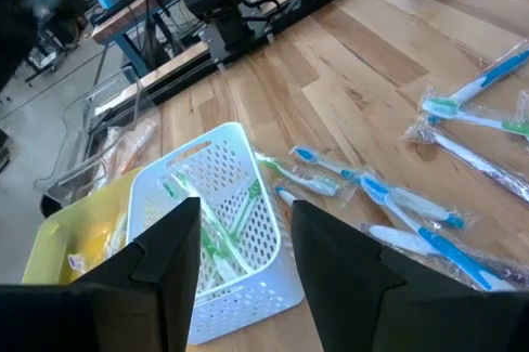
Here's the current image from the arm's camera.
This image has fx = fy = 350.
How far is the toothbrush seen at x=488, y=281 from the tool's pointing line, up or down, in the wrist camera image in mm? Format: JSON Positive means down. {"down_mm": 104}
Should you shift left or right to be lined up with the white basket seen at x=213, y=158? Format: JSON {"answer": "left"}
Tell me whether the toothbrush seen at x=488, y=281 is left or right of the end effector. Format: JSON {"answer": "right"}
